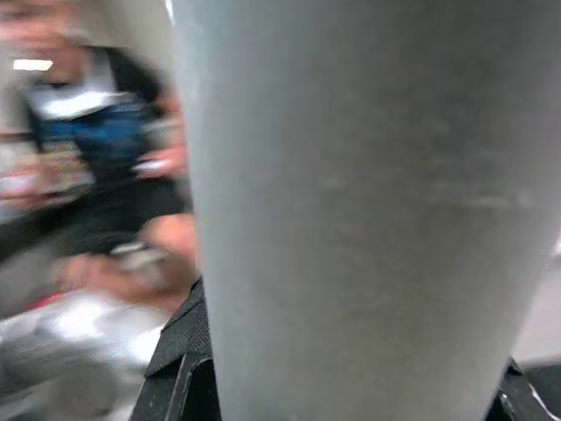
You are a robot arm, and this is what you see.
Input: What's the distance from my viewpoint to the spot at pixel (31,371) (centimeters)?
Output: Depth: 35.2 cm.
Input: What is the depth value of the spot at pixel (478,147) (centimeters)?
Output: It's roughly 3.7 cm from the lens.
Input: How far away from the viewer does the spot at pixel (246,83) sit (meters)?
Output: Around 0.040 m.
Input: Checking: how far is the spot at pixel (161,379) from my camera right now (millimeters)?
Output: It's about 64 mm away.
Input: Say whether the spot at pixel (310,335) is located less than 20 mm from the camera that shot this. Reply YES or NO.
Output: NO.
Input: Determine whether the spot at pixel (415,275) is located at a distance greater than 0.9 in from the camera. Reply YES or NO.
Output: YES.
